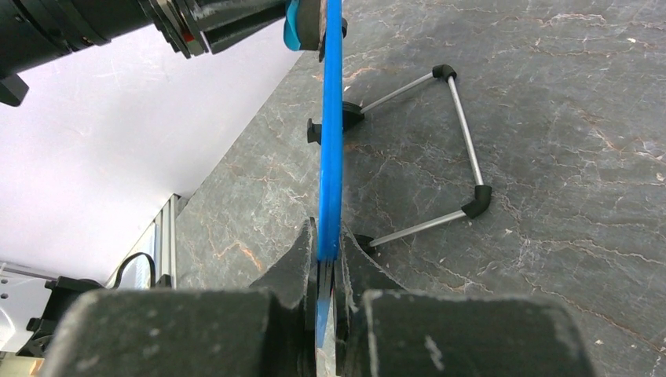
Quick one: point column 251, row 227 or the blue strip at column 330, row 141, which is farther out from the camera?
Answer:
point column 251, row 227
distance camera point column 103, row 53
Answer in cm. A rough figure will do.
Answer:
53 cm
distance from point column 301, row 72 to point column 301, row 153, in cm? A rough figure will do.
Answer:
17 cm
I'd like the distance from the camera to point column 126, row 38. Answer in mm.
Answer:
527 mm
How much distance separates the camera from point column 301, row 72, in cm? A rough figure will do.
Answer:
53 cm
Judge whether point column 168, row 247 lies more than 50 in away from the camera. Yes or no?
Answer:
no
